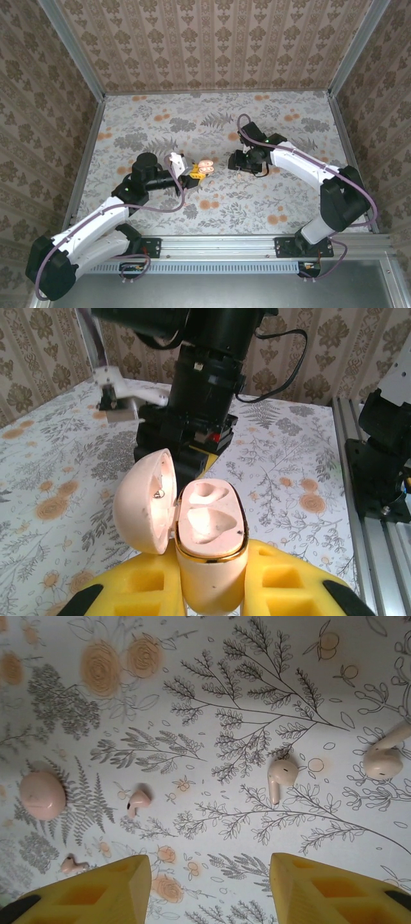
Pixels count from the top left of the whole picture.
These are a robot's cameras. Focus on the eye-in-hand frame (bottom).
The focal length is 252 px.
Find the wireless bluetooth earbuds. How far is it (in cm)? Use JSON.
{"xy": [280, 777], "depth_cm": 15.3}
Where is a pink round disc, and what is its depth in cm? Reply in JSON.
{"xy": [41, 795], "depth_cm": 23.4}
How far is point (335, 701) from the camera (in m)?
0.141
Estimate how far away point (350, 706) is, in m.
0.139
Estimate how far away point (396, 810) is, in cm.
14.5
